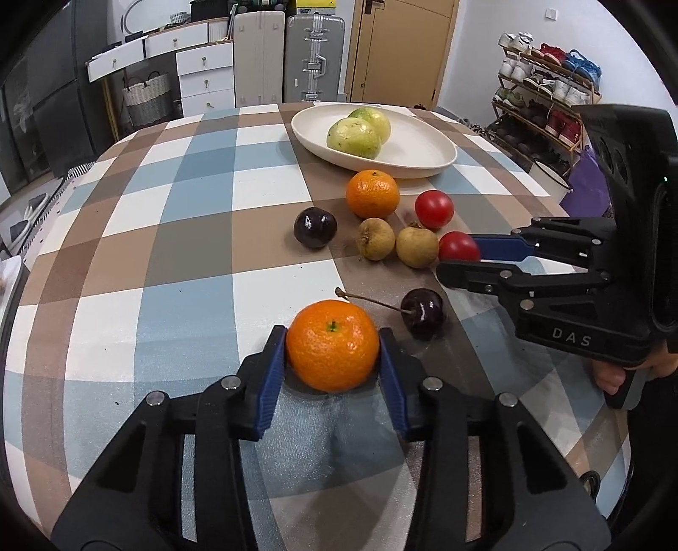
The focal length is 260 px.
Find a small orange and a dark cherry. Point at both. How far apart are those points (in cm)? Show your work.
Small orange: pixel (373, 194), depth ≈ 17.6 cm
Dark cherry: pixel (314, 224), depth ≈ 16.0 cm
Gap in the image plane ≈ 4.7 cm
Depth gap = 17.6 - 16.0 = 1.6 cm
Total distance = √(gap in the image plane² + depth gap²) = √(4.7² + 1.6²) = 5.0 cm
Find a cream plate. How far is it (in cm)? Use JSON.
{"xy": [418, 150], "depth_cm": 29.6}
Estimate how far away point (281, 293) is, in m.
0.15
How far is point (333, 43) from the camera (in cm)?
112.0
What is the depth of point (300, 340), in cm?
10.2
